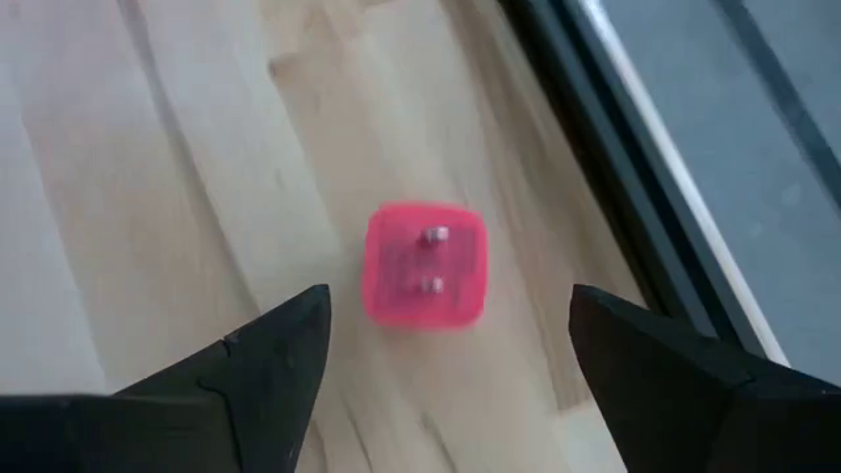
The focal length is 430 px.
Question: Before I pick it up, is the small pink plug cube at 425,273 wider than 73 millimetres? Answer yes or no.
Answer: No

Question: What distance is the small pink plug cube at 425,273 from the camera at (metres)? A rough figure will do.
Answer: 0.12 metres

